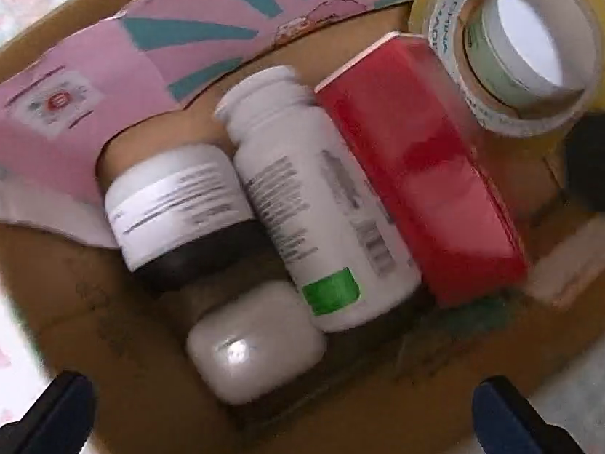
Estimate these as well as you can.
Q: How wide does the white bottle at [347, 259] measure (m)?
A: The width across the white bottle at [347, 259] works out to 0.045 m.
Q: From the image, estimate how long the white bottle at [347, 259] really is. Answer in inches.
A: From one end to the other, the white bottle at [347, 259] is roughly 4.4 in.
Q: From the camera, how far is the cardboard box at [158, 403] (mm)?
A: From where the picture was taken, the cardboard box at [158, 403] is about 157 mm away.
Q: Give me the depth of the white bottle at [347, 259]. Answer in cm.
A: The white bottle at [347, 259] sits 17.1 cm from the camera.
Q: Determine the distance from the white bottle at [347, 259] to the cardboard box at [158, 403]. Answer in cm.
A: The real-world distance between the white bottle at [347, 259] and the cardboard box at [158, 403] is approximately 9.1 cm.
